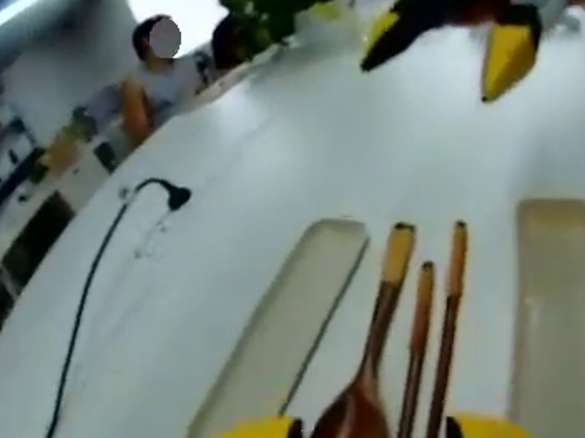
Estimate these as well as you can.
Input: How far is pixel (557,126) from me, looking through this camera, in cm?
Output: 24.7 cm
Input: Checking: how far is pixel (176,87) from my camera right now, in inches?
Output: 59.3 in
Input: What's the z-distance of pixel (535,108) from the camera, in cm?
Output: 28.3 cm
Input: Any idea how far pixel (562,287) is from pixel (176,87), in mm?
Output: 1674 mm
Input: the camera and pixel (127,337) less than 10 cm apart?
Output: no
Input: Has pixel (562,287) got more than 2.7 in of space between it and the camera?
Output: yes
